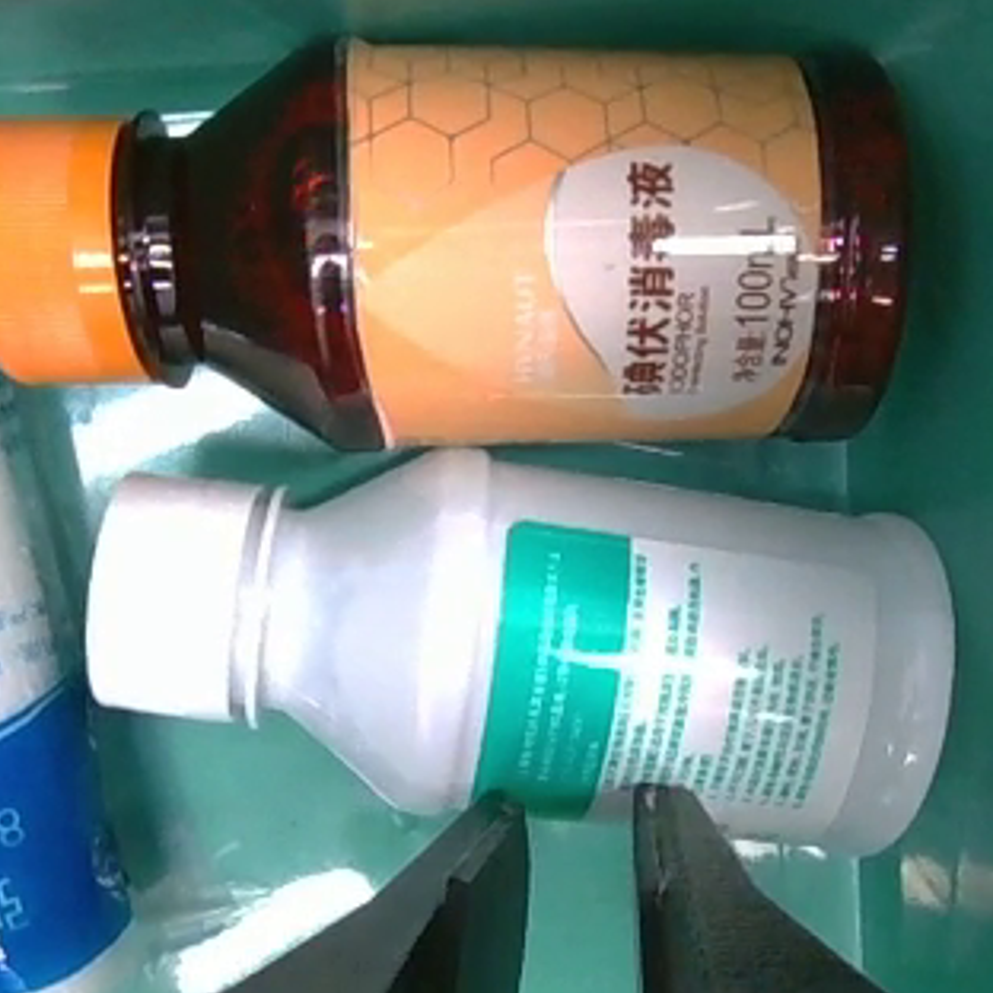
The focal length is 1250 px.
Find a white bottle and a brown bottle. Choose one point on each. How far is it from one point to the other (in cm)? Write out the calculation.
White bottle: pixel (552, 641), depth ≈ 13.3 cm
Brown bottle: pixel (418, 243), depth ≈ 12.3 cm
Difference across the image ≈ 4.1 cm
Depth difference = 13.3 - 12.3 = 1.0 cm
Distance = √(difference across the image² + depth difference²) = √(4.1² + 1.0²) = 4.2 cm
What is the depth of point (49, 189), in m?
0.124
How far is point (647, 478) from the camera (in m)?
0.163
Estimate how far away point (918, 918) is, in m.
0.169
